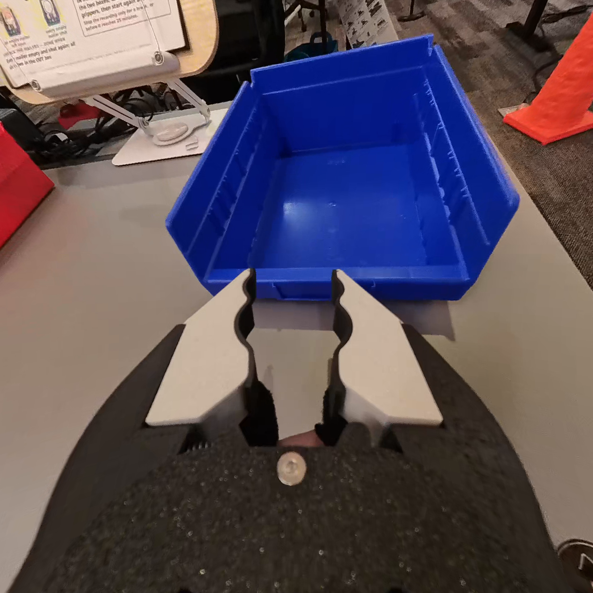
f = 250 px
[INFO] the empty blue bin at (346, 216) distance from lens (centimetres): 29
[INFO] the surface at (36, 296)/the orange cone at (558, 96) farther from lens: orange cone at (558, 96)
[INFO] deeper object, the printed sheet at (117, 26) vs the surface at (590, 492): printed sheet at (117, 26)
[INFO] depth of the surface at (550, 407) (centimetres): 16
[INFO] the surface at (22, 133) camera range (centimetres): 51
